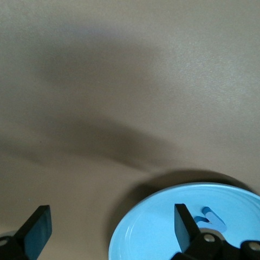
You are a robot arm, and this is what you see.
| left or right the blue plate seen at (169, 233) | right |
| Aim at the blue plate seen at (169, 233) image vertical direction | down |
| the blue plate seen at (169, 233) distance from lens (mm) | 238 |
